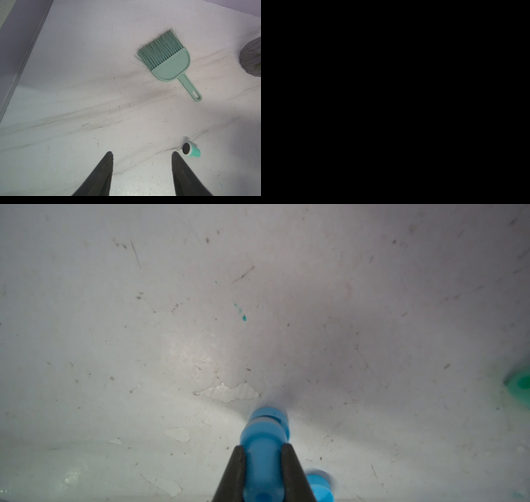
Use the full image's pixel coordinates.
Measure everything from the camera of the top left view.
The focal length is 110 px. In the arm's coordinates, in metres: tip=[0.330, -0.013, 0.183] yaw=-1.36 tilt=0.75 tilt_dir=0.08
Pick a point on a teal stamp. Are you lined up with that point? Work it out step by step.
Teal stamp: at (191, 150)
Spot straight below the gripper: (135, 140)
Offset right in the image ≈ 0.118 m
Offset up in the image ≈ -0.020 m
Image right, in the arm's axes = (cos(yaw), sin(yaw)) = (cos(-1.36), sin(-1.36)) = (0.209, -0.978)
Image up, in the arm's axes = (-sin(yaw), cos(yaw)) = (0.978, 0.209)
Move = offset right * image right + offset up * image up = 0.118 * (0.209, -0.978) + (-0.020) * (0.978, 0.209) = (0.005, -0.120) m
Goal = tip + move = (0.330, -0.013) + (0.005, -0.120) = (0.335, -0.133) m
Distance to move = sqrt(0.005^2 + (-0.120)^2) = 0.120 m
Lined up (within 0.02 m)? 0.120 >= 0.02, so no
